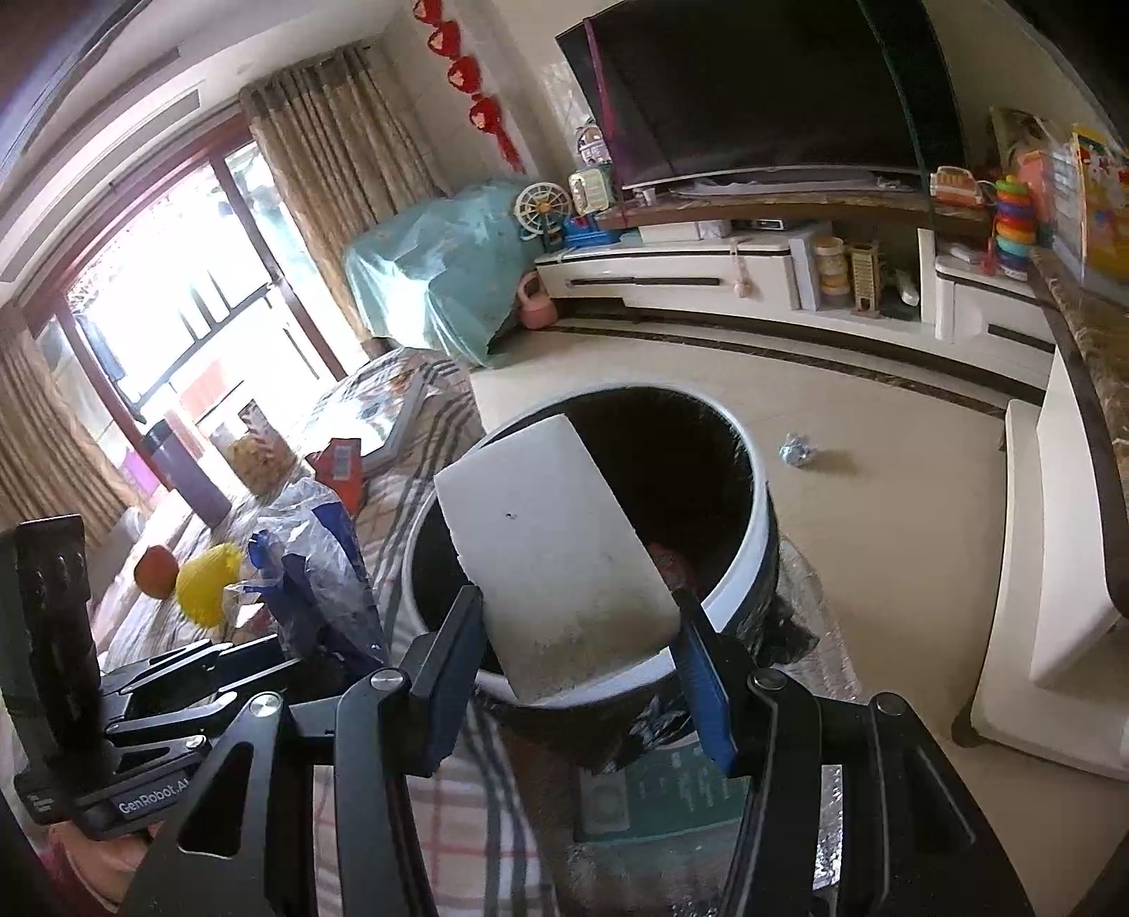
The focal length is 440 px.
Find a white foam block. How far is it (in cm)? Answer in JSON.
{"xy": [558, 558], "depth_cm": 11.1}
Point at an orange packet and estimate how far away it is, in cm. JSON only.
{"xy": [343, 466], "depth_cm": 33.6}
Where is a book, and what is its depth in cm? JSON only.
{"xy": [396, 410], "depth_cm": 42.5}
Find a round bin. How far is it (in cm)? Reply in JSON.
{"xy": [759, 523], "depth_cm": 16.6}
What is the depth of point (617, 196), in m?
1.388
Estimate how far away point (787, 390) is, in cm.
99.4
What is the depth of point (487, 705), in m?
0.184
